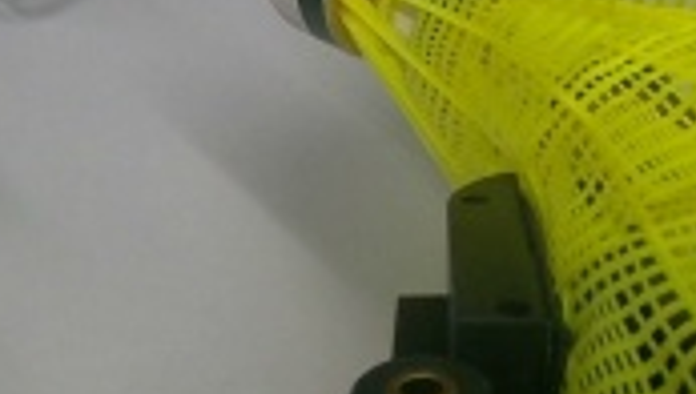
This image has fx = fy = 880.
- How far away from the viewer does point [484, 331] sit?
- Approx. 75 millimeters
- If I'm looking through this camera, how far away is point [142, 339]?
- Approx. 150 millimeters
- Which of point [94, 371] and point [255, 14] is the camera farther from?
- Point [255, 14]
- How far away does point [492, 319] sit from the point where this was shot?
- Approx. 75 millimeters
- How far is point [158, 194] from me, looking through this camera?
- Approx. 170 millimeters
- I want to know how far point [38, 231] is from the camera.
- Approx. 167 millimeters
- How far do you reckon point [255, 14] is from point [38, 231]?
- Approx. 68 millimeters
